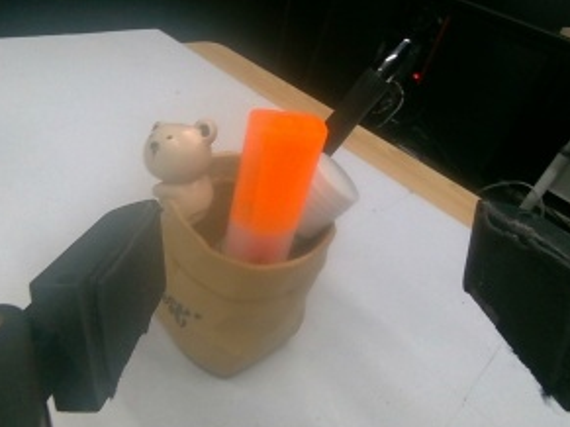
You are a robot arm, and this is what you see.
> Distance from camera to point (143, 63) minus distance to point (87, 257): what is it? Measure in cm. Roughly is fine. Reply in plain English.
Point (143, 63) sits 38 cm further back.
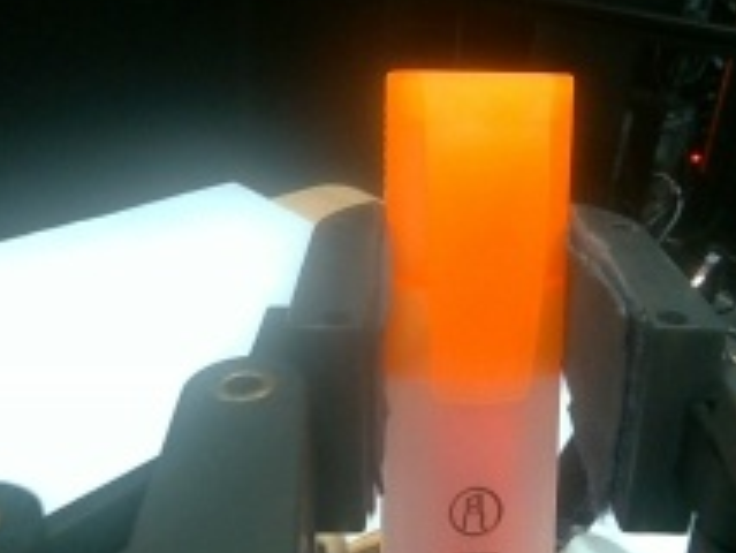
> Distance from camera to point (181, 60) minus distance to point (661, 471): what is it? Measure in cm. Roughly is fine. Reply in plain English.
Point (181, 60) sits 51 cm further back.
